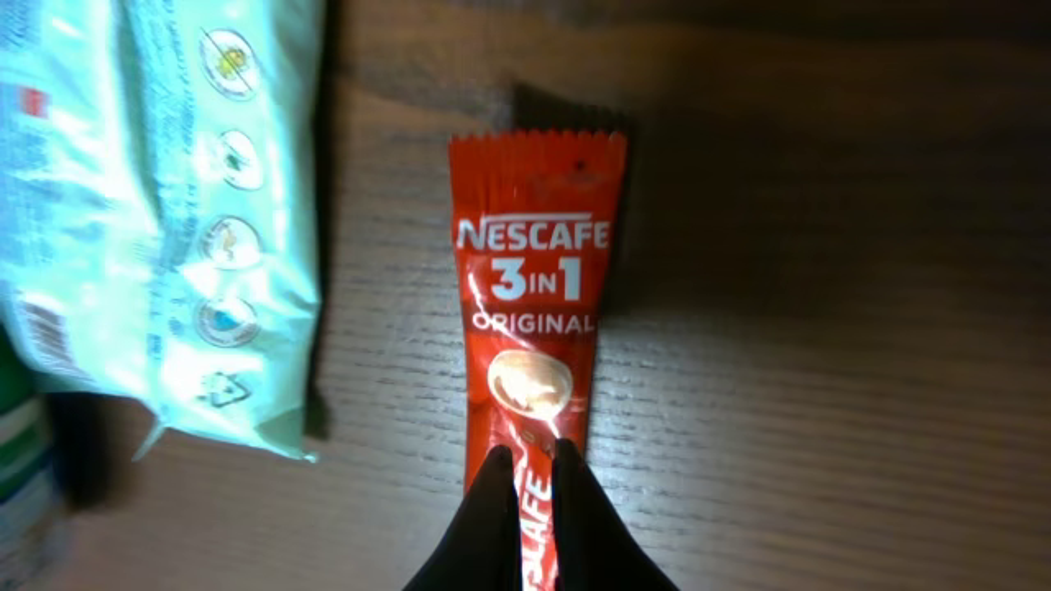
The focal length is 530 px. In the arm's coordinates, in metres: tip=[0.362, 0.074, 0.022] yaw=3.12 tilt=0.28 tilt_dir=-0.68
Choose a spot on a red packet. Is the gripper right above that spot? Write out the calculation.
Red packet: pixel (534, 179)
Going straight down, the gripper lands at: (542, 429)
Offset right in the picture: about -0.002 m
Offset up in the picture: about 0.053 m
Picture right, in the arm's axes = (cos(yaw), sin(yaw)) = (cos(3.12), sin(3.12)) = (-1.000, 0.022)
Picture up, in the arm's axes = (-sin(yaw), cos(yaw)) = (-0.022, -1.000)
Move = offset right * picture right + offset up * picture up = -0.002 * (-1.000, 0.022) + 0.053 * (-0.022, -1.000) = (0.001, -0.053) m
Target = tip + move = (0.362, 0.074) + (0.001, -0.053) = (0.363, 0.021) m
Distance to move = sqrt(0.001^2 + (-0.053)^2) = 0.053 m
Lined up (within 0.02 m)? 0.053 >= 0.02, so no
